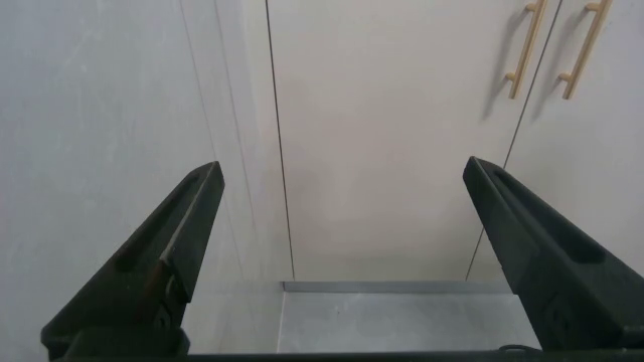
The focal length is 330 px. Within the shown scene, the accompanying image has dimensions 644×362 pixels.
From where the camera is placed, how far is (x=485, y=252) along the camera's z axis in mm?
741

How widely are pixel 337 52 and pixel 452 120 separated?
226mm

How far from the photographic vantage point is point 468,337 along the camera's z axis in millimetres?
761

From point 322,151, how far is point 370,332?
0.462 meters

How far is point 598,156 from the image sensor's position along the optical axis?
0.602 m

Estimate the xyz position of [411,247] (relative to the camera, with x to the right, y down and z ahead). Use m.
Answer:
(0.201, 0.137, 0.728)

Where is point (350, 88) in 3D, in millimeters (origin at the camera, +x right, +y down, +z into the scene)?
(48, -153, 516)

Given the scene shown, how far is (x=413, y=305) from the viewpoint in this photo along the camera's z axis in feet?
2.722

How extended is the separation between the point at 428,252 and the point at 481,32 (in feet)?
1.505

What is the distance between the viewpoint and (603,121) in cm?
56.1

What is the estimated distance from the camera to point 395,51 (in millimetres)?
487

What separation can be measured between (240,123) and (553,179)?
1.951 ft

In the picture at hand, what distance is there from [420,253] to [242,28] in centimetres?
57.6

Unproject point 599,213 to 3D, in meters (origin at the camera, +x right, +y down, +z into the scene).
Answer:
(0.584, 0.057, 0.677)

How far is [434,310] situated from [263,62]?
70.3 centimetres

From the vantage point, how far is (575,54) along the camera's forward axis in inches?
19.45

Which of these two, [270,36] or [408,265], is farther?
[408,265]

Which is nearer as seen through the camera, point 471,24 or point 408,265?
point 471,24

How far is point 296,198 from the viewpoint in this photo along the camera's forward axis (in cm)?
63.4

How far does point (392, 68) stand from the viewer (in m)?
0.501
